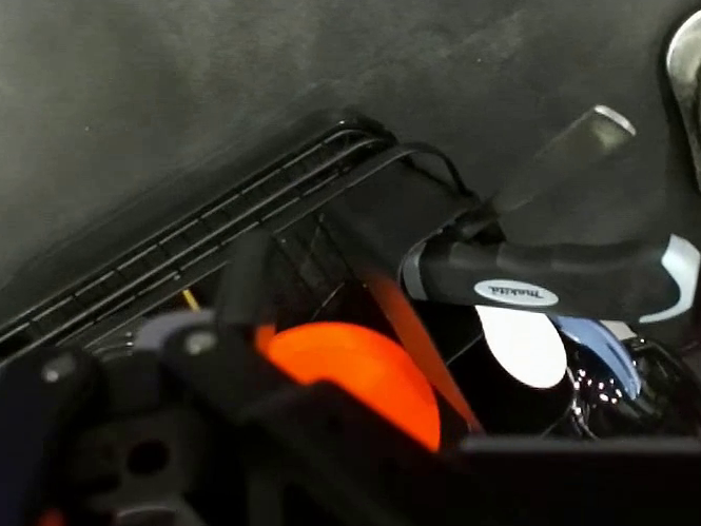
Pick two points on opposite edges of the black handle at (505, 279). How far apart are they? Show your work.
Real size ≈ 11.4 cm
Endpoints: (403, 279), (674, 279)
Apparent size = 674 - 403 = 271 px
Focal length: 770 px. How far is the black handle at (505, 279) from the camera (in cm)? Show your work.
Depth = focal length * real size / apparent size = 770 * 11.4 / 271 = 32.4 cm
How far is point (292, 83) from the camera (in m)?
0.466
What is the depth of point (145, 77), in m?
0.440
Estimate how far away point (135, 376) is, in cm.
11.2
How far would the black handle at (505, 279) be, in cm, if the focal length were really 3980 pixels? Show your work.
Depth = focal length * real size / apparent size = 3980 * 11.4 / 271 = 167.4 cm
